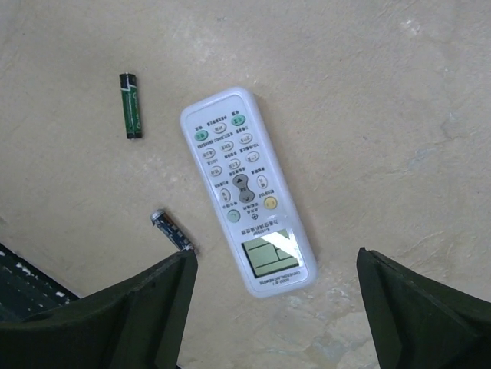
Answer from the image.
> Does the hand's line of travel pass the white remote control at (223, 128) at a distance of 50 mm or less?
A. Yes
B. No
A.
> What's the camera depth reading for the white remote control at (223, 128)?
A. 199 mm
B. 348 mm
A.
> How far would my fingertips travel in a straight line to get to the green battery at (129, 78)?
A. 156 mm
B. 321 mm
A.
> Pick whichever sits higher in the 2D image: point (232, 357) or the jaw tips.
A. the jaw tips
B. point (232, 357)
A.
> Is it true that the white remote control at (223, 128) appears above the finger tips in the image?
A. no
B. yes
B.
